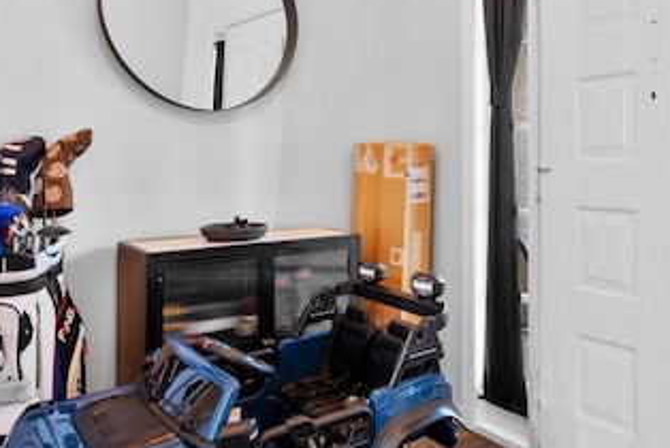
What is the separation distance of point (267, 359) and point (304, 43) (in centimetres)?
154

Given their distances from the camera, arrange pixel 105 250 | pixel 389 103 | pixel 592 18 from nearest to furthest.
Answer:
pixel 592 18 < pixel 105 250 < pixel 389 103

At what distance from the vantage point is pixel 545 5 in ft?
7.90

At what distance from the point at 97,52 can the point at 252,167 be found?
788 millimetres

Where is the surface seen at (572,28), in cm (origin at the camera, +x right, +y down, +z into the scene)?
(90, -74, 229)

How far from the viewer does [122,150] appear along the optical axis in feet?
9.01

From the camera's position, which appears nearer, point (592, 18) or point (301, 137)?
point (592, 18)

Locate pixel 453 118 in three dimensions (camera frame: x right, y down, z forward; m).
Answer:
(0.56, -0.49, 2.93)

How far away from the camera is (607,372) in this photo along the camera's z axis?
7.52ft

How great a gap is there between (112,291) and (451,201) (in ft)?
4.82

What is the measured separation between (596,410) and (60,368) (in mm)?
1857

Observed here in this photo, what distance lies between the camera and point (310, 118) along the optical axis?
3173 millimetres

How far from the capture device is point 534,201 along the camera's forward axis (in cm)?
253

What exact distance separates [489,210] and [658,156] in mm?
937

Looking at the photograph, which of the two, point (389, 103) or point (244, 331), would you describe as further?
point (389, 103)

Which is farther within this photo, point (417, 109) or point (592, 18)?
point (417, 109)

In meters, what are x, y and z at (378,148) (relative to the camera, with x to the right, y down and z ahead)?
(0.22, -0.37, 3.10)

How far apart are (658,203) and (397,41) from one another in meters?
1.68

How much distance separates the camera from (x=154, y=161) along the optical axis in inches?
111

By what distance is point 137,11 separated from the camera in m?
2.71

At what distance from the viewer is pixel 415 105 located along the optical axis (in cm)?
317

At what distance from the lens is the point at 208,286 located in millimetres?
2686

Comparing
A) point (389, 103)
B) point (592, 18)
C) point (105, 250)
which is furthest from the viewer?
point (389, 103)
